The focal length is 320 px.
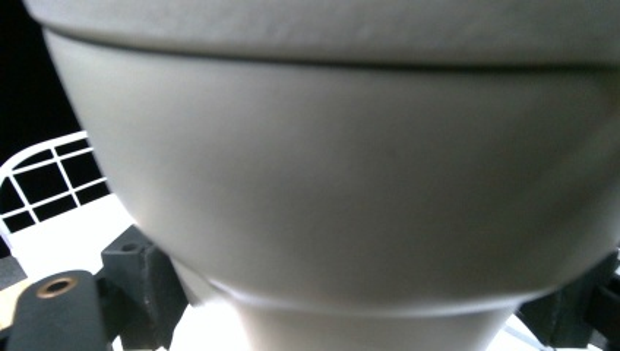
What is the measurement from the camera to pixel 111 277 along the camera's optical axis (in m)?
0.07

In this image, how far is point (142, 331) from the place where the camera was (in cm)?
7.2

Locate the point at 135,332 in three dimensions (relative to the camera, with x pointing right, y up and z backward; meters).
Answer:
(-0.040, -0.036, -0.073)

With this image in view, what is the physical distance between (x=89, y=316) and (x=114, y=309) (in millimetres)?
11

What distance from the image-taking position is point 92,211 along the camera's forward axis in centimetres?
22.3

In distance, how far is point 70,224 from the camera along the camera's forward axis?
0.21 metres

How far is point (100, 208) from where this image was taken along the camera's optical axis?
0.23 meters

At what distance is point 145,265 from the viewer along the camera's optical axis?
6.9cm

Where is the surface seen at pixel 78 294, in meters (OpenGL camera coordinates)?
(-0.046, -0.024, -0.063)

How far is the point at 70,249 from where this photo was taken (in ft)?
0.62

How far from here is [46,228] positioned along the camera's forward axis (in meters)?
0.21

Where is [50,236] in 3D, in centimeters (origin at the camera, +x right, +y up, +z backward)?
(-16.5, -3.9, -20.0)

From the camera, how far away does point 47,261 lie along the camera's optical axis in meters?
0.18

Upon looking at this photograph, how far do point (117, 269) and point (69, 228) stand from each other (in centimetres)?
17.9
